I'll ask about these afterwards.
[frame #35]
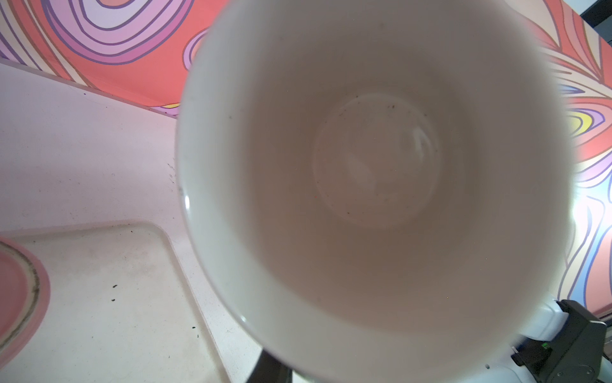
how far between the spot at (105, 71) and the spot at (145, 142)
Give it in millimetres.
approx. 146 millimetres
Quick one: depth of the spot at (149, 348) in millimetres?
approx. 252 millimetres
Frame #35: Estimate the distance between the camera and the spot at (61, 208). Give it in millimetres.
approx. 261 millimetres
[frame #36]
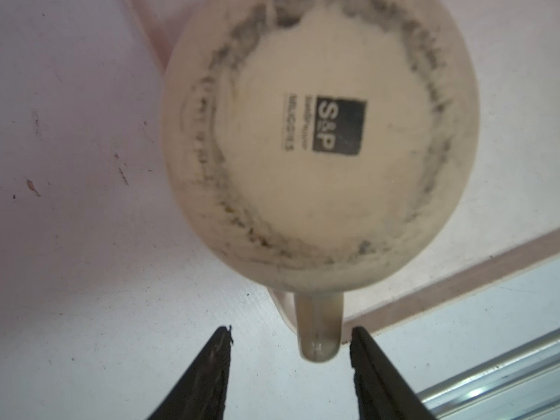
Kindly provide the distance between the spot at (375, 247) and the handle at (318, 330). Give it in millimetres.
approx. 48 millimetres
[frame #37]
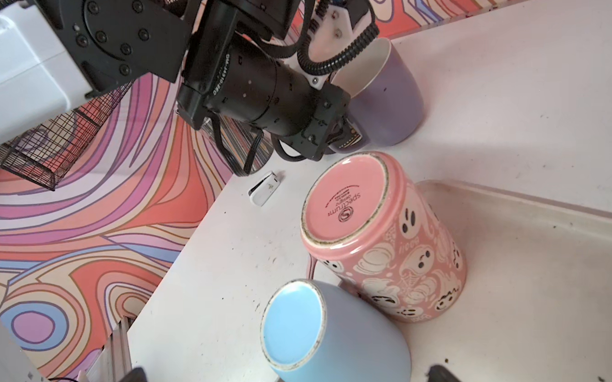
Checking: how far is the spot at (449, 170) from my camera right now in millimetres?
approx. 328 millimetres
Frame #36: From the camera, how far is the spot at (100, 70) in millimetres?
approx. 138 millimetres
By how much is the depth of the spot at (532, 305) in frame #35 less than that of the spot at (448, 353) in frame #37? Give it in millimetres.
169 millimetres
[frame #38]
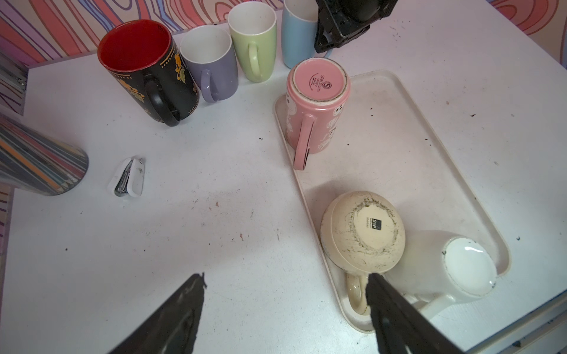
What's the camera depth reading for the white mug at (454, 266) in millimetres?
approx. 197 millimetres
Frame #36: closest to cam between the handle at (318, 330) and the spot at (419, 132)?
the spot at (419, 132)
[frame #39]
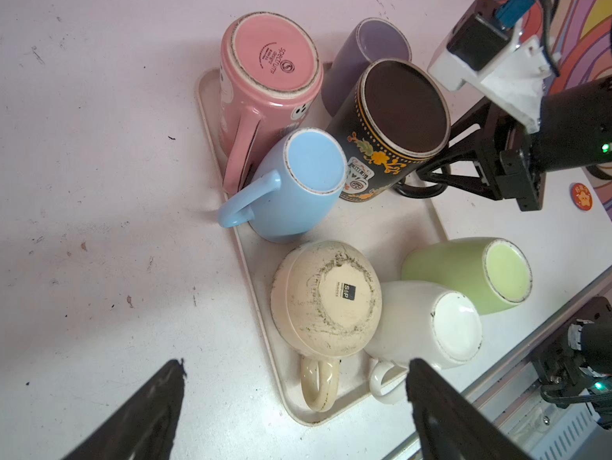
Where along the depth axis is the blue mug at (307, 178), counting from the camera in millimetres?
approx. 206 millimetres
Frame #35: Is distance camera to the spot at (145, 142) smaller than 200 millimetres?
no
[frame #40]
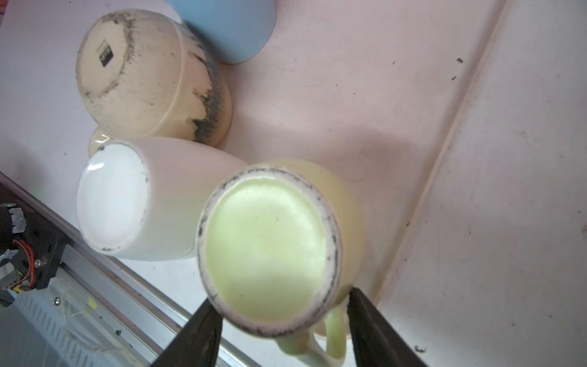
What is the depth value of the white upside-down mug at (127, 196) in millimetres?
approx. 96 millimetres
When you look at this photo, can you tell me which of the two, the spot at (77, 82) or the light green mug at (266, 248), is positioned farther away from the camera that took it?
the spot at (77, 82)
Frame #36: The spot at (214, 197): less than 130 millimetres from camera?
yes
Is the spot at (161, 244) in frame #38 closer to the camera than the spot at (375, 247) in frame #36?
no
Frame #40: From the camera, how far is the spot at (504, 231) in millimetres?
approx. 135 millimetres
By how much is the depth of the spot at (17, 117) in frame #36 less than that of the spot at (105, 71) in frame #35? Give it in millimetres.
270 millimetres
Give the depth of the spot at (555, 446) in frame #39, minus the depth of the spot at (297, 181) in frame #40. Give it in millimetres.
284 millimetres
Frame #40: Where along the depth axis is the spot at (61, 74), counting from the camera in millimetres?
approx. 299 millimetres
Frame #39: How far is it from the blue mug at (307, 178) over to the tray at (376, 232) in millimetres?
approx. 167 millimetres
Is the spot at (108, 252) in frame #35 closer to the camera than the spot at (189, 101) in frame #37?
no
